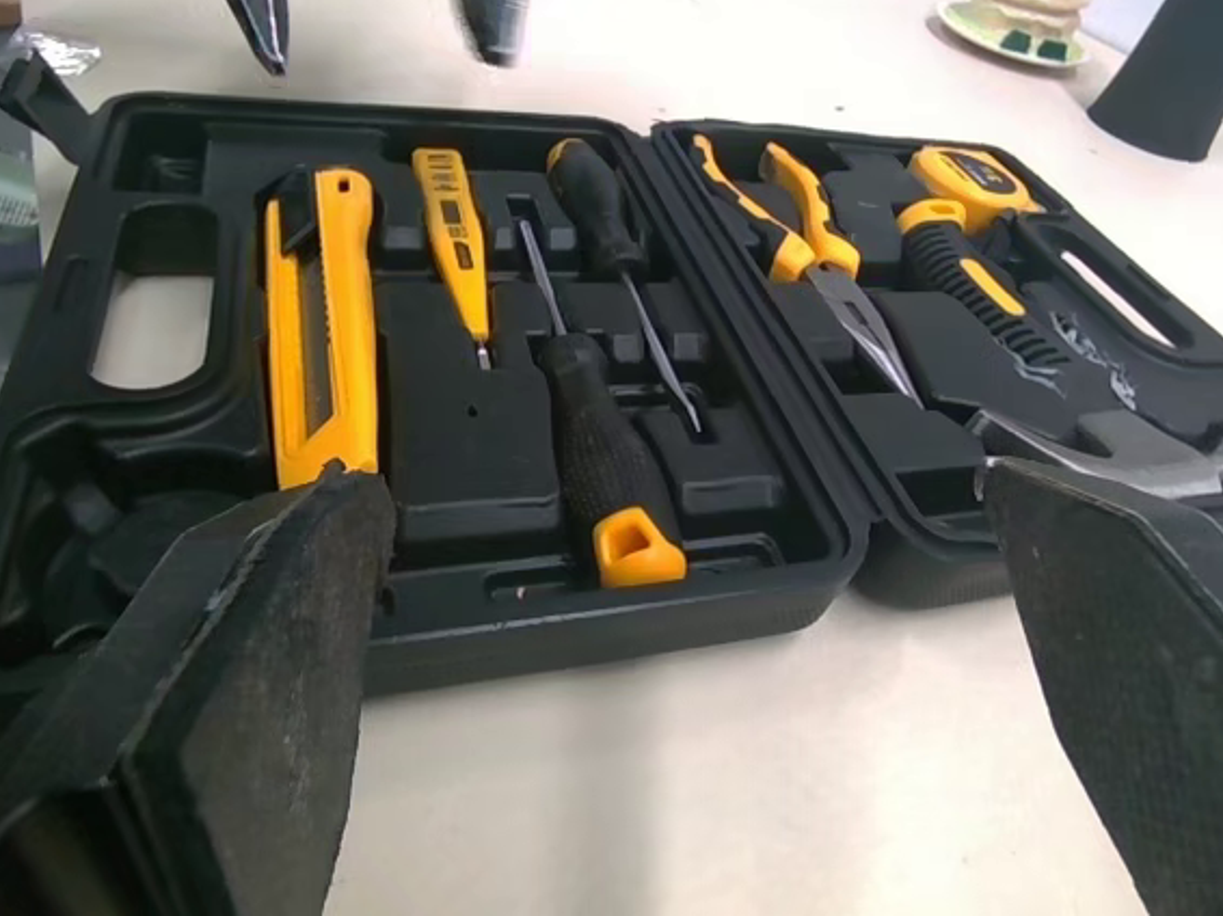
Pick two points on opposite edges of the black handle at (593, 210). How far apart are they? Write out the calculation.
Actual size ≈ 2.1 cm
Edges: (573, 221), (622, 197)
Size in pixels = √((622 − 573)² + (221 − 197)²) = 55 px
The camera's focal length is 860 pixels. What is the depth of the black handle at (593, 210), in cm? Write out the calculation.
Depth = focal length × actual size ÷ size in pixels = 860 × 2.1 ÷ 55 = 32.8 cm
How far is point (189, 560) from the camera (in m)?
0.069
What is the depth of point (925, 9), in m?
0.711
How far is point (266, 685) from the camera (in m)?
0.064
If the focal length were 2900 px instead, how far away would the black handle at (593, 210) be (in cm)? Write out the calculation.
Depth = focal length × actual size ÷ size in pixels = 2900 × 2.1 ÷ 55 = 110.7 cm
